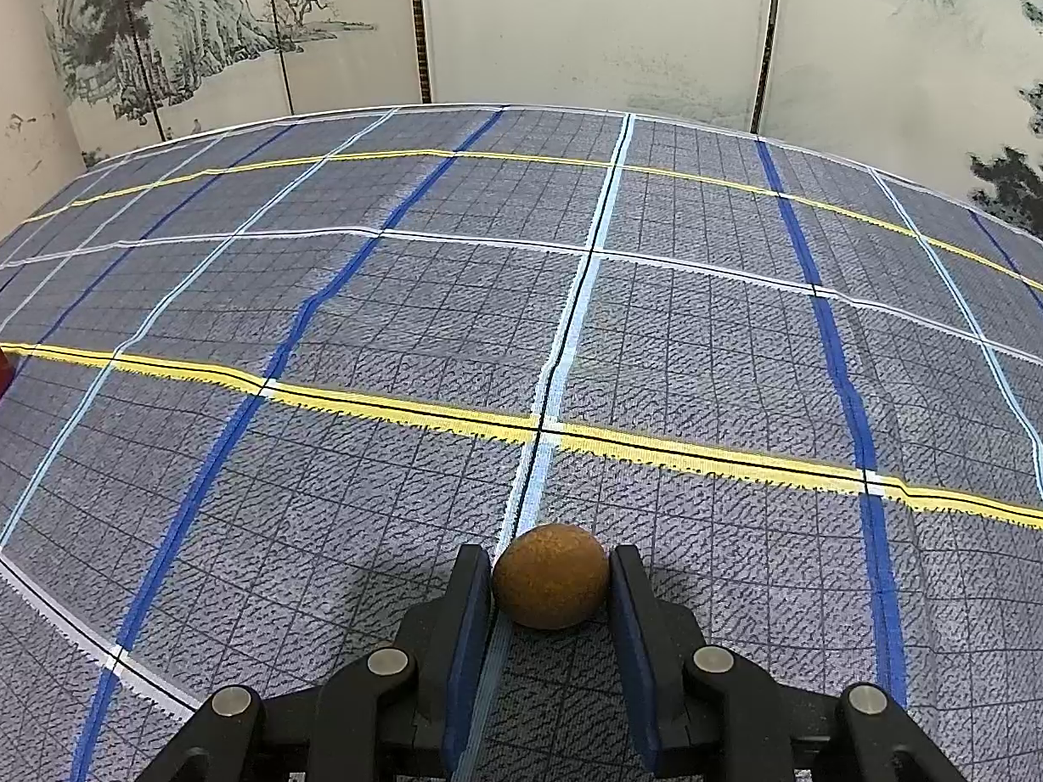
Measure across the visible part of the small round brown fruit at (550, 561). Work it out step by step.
Actual size ≈ 2.3 cm
Endpoints: (550, 524), (550, 629)
Size in pixels = 629 − 524 = 105 px
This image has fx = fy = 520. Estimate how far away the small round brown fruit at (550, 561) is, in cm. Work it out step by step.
Depth = focal length × actual size / size in pixels = 520 × 2.3 / 105 = 11.4 cm
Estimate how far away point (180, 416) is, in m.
0.162
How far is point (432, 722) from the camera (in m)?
0.064
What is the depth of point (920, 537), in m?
0.128
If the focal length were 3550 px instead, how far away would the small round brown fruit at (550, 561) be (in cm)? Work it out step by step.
Depth = focal length × actual size / size in pixels = 3550 × 2.3 / 105 = 77.8 cm
